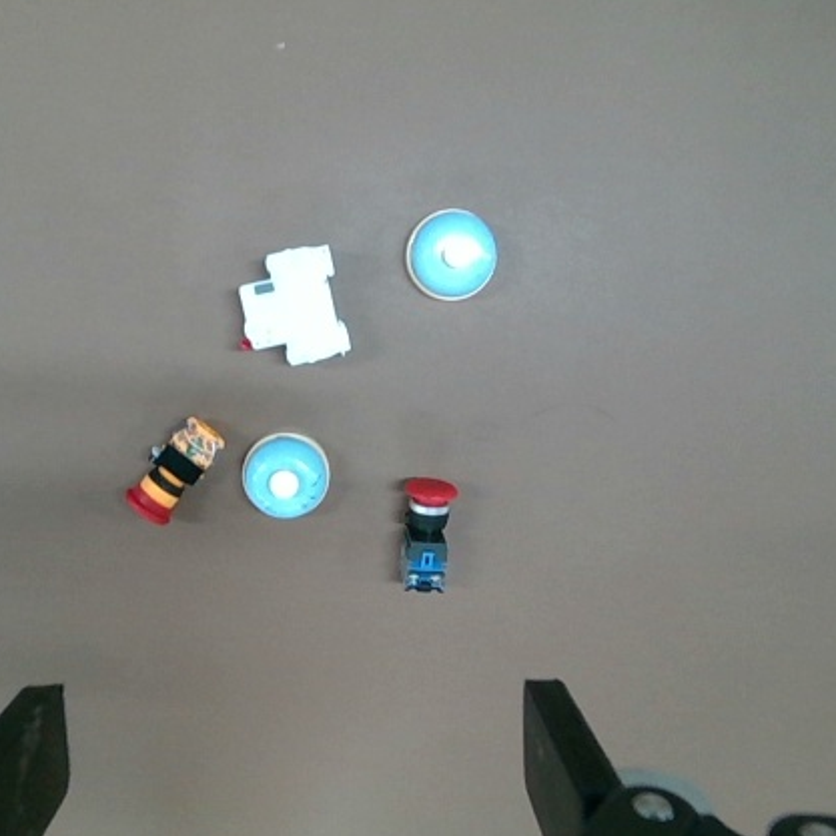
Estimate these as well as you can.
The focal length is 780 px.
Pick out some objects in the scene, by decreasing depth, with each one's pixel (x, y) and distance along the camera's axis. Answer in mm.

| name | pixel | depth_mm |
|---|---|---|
| blue toy figure | [426, 560] | 559 |
| orange black toy figure | [191, 452] | 550 |
| light blue round lid | [285, 476] | 541 |
| white plastic toy | [293, 307] | 530 |
| light blue round lid | [452, 253] | 524 |

